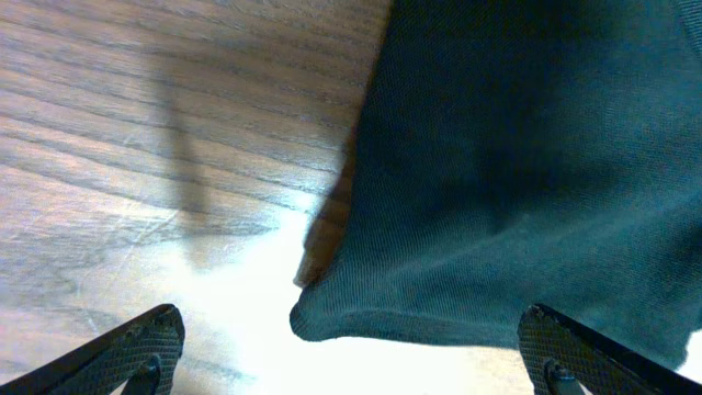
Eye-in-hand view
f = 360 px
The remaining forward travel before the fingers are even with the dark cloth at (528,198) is 3.6 cm.
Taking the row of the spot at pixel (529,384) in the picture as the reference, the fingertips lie above it.
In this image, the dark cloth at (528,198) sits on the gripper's right.
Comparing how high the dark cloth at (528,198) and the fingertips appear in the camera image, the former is higher.
